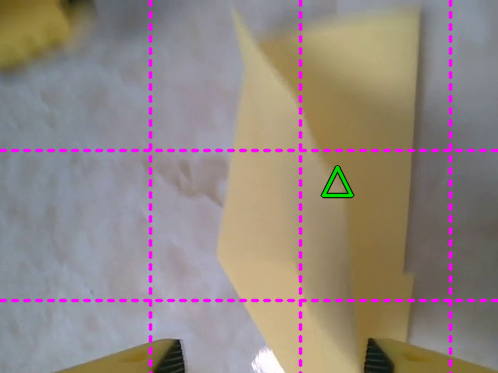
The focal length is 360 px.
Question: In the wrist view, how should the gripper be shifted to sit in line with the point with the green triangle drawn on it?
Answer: 2.8 cm to the right, 2.0 cm up

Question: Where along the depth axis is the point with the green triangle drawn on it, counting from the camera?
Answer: 15.7 cm

